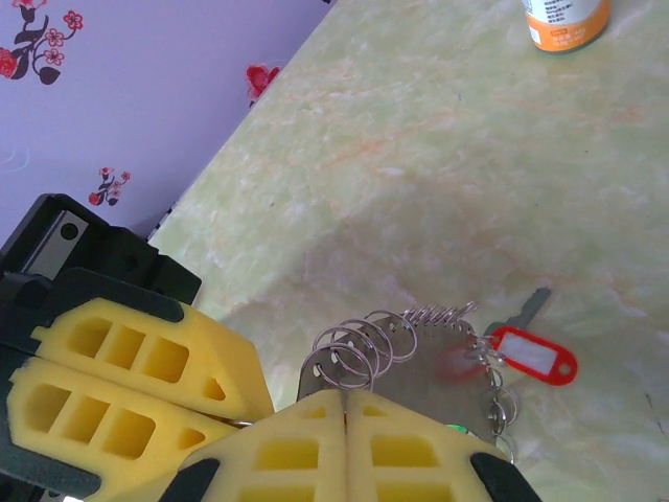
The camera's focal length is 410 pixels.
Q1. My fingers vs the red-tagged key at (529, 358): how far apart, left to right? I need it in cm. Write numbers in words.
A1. Eleven centimetres to the right.

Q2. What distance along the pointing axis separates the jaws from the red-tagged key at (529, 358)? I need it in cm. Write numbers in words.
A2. Twelve centimetres.

